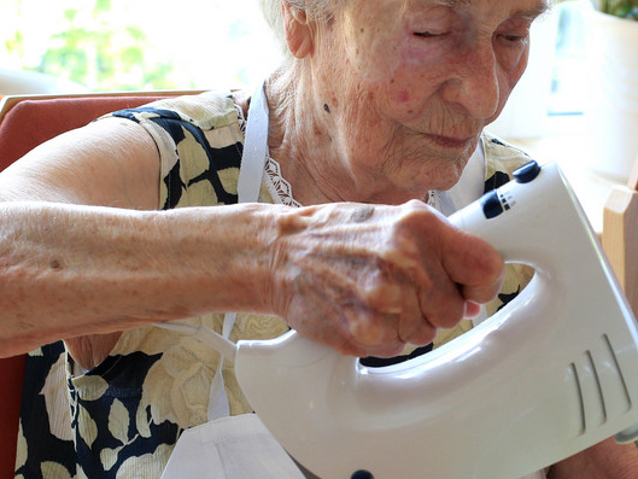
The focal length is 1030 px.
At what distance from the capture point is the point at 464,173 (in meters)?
1.18

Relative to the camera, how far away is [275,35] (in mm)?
1138

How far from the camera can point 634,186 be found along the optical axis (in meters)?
1.40

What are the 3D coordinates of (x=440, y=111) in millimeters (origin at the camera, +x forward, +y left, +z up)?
(986, -116, 122)

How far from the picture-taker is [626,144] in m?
2.01

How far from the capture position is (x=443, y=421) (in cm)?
71

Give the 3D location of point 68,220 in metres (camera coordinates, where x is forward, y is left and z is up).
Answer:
(0.76, 0.19, 0.01)

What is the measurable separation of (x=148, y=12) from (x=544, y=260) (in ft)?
4.70

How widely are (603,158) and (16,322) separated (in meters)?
1.54

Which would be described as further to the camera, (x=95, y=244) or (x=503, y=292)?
(x=503, y=292)

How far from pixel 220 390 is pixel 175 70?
1190 millimetres

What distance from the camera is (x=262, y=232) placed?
0.73 m

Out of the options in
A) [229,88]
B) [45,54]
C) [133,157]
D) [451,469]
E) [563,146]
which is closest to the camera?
[451,469]

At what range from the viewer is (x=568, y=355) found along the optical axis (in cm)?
71

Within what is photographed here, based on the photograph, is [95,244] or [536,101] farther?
[536,101]

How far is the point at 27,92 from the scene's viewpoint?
1.71m

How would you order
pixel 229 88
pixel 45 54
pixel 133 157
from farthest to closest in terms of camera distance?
pixel 45 54 > pixel 229 88 > pixel 133 157

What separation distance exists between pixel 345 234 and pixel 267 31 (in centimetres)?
51

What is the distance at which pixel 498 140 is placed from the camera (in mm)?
1228

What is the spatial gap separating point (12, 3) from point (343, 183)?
103 cm

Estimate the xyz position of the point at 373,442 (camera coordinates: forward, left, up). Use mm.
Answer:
(715, -38, -141)

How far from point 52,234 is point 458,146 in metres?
0.43
